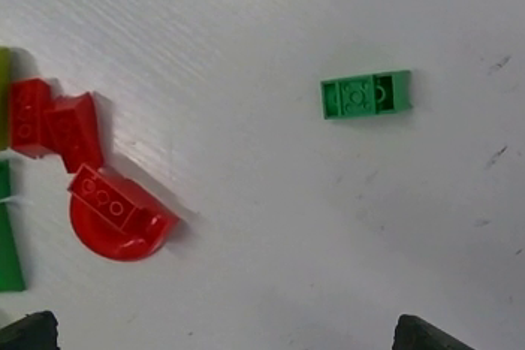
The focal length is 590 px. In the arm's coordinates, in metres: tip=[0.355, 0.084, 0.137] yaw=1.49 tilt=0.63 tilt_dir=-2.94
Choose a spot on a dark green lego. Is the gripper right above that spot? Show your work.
Dark green lego: at (359, 96)
Where the gripper would land: (289, 221)
Error right in the image: about 0.030 m
Error up in the image: about 0.056 m
Image right, in the arm's axes = (cos(yaw), sin(yaw)) = (cos(1.49), sin(1.49)) = (0.081, 0.997)
Image up, in the arm's axes = (-sin(yaw), cos(yaw)) = (-0.997, 0.081)
Move = error right * image right + error up * image up = 0.030 * (0.081, 0.997) + 0.056 * (-0.997, 0.081) = (-0.053, 0.034) m
New position = tip + move = (0.355, 0.084) + (-0.053, 0.034) = (0.302, 0.118) m
Length of the move = sqrt((-0.053)^2 + 0.034^2) = 0.063 m
Lined up (within 0.02 m)? 0.063 >= 0.02, so no
